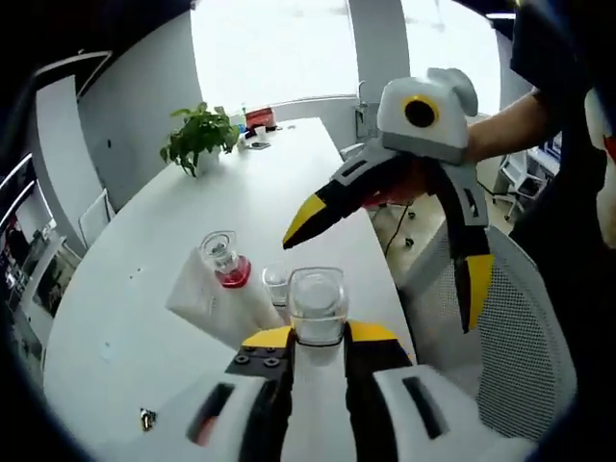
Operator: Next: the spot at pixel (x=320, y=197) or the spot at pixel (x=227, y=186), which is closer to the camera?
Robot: It's the spot at pixel (x=320, y=197).
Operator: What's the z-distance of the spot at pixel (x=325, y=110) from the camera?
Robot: The spot at pixel (x=325, y=110) sits about 196.8 centimetres away.
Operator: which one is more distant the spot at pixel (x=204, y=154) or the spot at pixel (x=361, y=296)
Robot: The more distant is the spot at pixel (x=204, y=154).
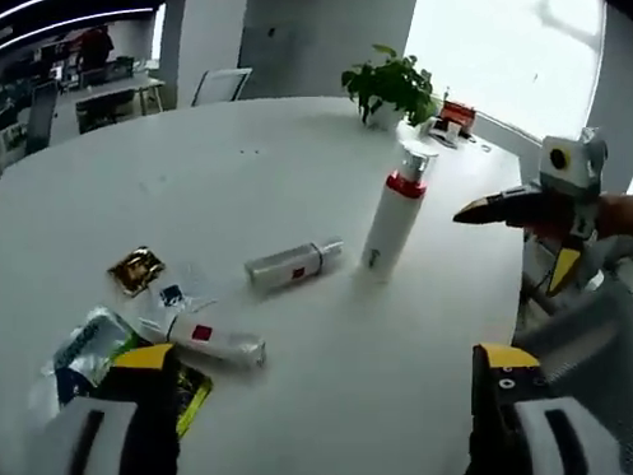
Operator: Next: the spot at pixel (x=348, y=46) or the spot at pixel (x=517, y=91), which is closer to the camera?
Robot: It's the spot at pixel (x=517, y=91).
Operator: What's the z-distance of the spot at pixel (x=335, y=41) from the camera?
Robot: The spot at pixel (x=335, y=41) sits about 229.2 centimetres away.
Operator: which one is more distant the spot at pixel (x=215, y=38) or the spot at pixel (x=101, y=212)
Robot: The more distant is the spot at pixel (x=215, y=38).
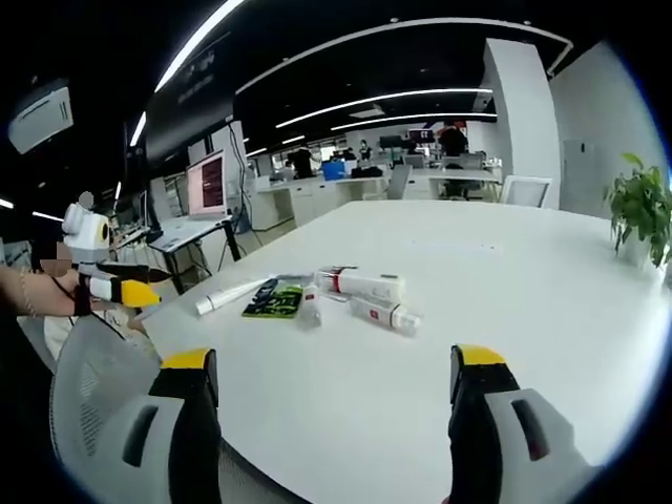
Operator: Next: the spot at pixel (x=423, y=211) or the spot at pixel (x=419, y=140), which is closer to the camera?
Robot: It's the spot at pixel (x=423, y=211).
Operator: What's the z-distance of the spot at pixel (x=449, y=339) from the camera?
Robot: The spot at pixel (x=449, y=339) sits about 26.0 centimetres away.
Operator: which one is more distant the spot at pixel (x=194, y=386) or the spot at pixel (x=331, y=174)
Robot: The more distant is the spot at pixel (x=331, y=174).
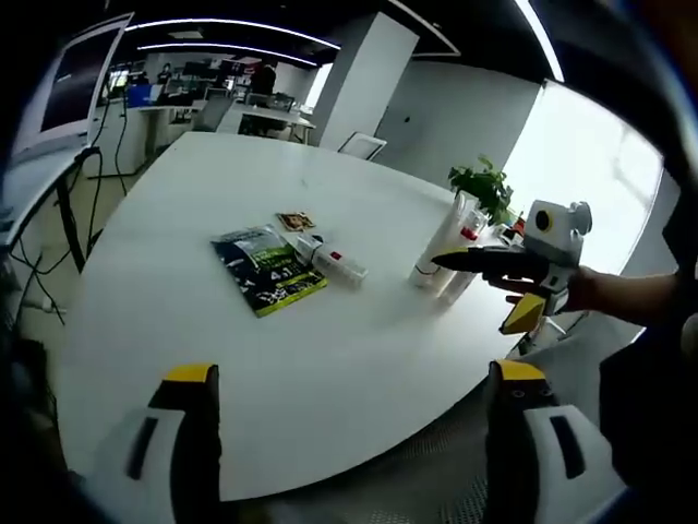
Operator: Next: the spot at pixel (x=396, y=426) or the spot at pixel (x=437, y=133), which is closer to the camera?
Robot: It's the spot at pixel (x=396, y=426).
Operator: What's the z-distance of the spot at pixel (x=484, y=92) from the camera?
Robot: The spot at pixel (x=484, y=92) sits about 203.5 centimetres away.
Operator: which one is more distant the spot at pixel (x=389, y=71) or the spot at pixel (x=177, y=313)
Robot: The more distant is the spot at pixel (x=389, y=71).
